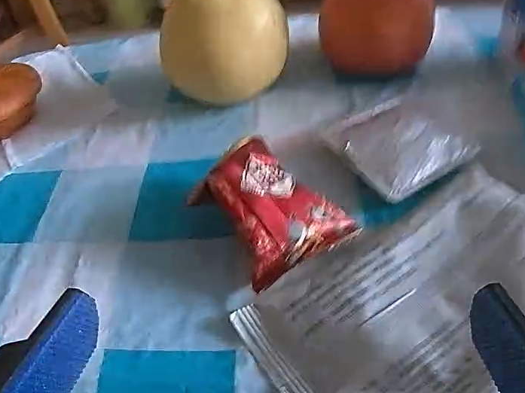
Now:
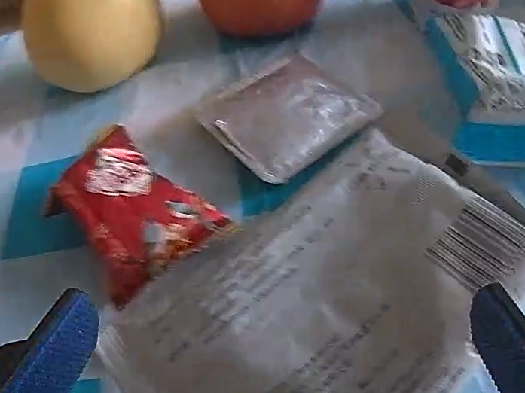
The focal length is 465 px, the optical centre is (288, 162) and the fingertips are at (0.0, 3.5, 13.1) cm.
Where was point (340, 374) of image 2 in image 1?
[450, 352]
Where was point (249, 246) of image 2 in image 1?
[378, 247]
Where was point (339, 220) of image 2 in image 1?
[449, 233]
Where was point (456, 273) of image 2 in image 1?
out of view
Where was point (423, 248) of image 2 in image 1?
[514, 261]
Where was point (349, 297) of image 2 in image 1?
[457, 293]
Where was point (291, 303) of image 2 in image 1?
[412, 294]
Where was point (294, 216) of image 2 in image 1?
[414, 227]
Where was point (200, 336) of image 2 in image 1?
[335, 316]
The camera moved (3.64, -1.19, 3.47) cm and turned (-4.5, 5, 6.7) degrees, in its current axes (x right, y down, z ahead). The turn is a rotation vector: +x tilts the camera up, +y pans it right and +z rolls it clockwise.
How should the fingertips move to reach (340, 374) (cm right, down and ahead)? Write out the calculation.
In image 1: (450, 352)
Lens distortion: significant, but it mostly cancels in the depth
Without the rotation = (450, 352) rotated by (4.5, -5, -6.7) degrees = (420, 290)
Shift in y = 290 - 374 = -84 px
Pixels from centre = 290 - 162 = 128 px
Depth = (focal length * move down - pixels from centre * move ahead) / shift = (465 * (-1.19) - 128 * 3.47) / (-84) = (-553.35 - 444.16) / (-84) = -997.51 / (-84) = 11.9 cm
Right of the camera ≈ 1.5 cm
Down from the camera ≈ 5.9 cm
Offset = (right, down, depth) - fingertips = (1.5, 5.9, 11.9) - (0.0, 3.5, 13.1) = (1.5, 2.4, -1.2) cm
Between the fingers? no
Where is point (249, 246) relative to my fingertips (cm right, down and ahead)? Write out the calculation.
In image 1: (378, 247)
Lens distortion: small
Without the rotation = (378, 247) rotated by (4.5, -5, -6.7) degrees = (343, 200)
Shift in x = 343 - 249 = 94 px
Pixels from centre = 343 - 288 = 55 px
Depth = (focal length * move right - pixels from centre * move ahead) / shift = (465 * 3.64 - 55 * 3.47) / 94 = (1692.6 - 190.85) / 94 = 1501.75 / 94 = 16.0 cm
Right of the camera = (x - centre x) * depth / focal length = (249 - 288) * 16.0 / 465 = -1.3 cm
Down from the camera = (y - centre y) * depth / focal length = (246 - 162) * 16.0 / 465 = 2.9 cm
Offset = (right, down, depth) - fingertips = (-1.3, 2.9, 16.0) - (0.0, 3.5, 13.1) = (-1.3, -0.6, 2.9) cm
Between the fingers? no
